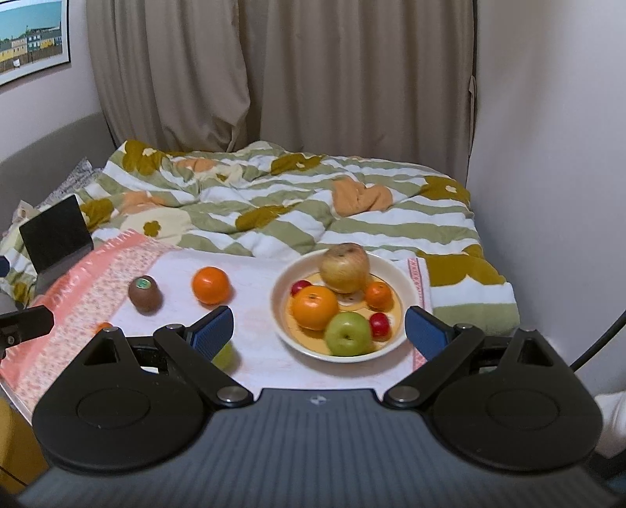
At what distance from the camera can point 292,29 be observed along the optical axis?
1.140 meters

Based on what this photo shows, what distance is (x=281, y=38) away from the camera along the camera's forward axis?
1.148 m

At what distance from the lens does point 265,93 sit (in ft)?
4.350

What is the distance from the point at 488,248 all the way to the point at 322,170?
760 millimetres

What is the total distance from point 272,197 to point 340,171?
0.326 m

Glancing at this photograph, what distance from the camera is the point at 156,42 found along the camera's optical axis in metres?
1.110

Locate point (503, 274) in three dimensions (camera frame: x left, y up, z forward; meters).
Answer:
(-0.666, -0.119, 0.890)

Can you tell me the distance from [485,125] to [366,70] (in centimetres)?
60.5

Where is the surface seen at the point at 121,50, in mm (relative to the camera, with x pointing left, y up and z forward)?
(1133, 1104, 1132)

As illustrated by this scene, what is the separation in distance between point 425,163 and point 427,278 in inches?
47.43

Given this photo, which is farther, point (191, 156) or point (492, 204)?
point (191, 156)

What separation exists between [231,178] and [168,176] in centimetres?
28.1

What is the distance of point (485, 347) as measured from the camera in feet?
0.252

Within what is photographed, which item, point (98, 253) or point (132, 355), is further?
point (98, 253)

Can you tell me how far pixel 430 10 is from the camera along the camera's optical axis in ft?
3.111

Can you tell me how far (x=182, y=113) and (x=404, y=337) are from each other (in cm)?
154.5

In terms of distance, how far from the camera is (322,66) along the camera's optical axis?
4.036 feet

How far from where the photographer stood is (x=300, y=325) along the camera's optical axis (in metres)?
0.353

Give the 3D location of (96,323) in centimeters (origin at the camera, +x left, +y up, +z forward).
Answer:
(35.7, -13.4, 35.9)

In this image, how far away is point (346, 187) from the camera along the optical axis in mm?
1005

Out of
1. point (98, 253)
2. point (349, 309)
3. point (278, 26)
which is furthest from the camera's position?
point (278, 26)

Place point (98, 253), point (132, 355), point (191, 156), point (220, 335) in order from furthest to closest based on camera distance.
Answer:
point (191, 156) → point (98, 253) → point (220, 335) → point (132, 355)

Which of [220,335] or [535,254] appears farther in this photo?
[535,254]
